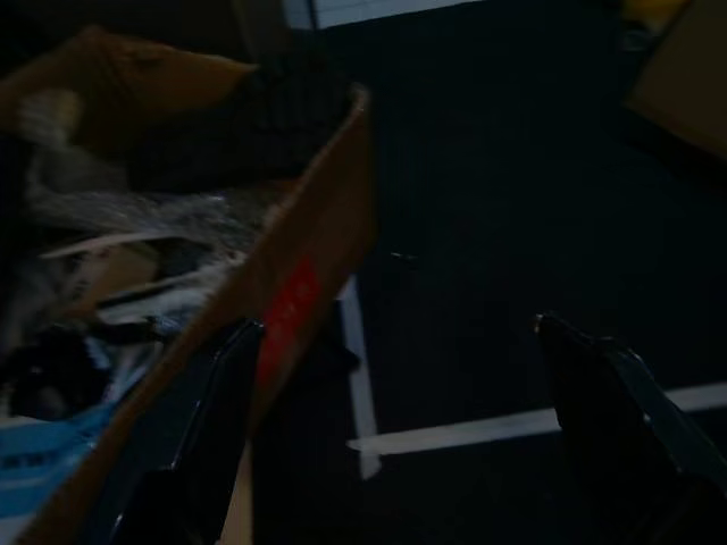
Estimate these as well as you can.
Prompt: Depth comparison between the surface at (257, 284) and the surface at (181, 231): which is farther?
Response: The surface at (181, 231).

Prompt: How far is the surface at (116, 291) located from the surface at (224, 186)?
Response: Around 115 mm.

Prompt: Tell me the distance between the surface at (181, 231) and the surface at (163, 328).
Response: Around 81 mm.

Prompt: Camera-to-surface at (243, 51) range?
Response: Around 569 mm.

Prompt: Tell me the distance from the camera to the surface at (295, 240).
Response: Around 339 mm.

Prompt: Report the depth value at the surface at (163, 328).
Response: Around 332 mm.

Prompt: So how far away from us is the surface at (224, 186) in this picture?
Response: Around 375 mm.

Prompt: Depth reading at the surface at (116, 291)?
Response: Around 351 mm.

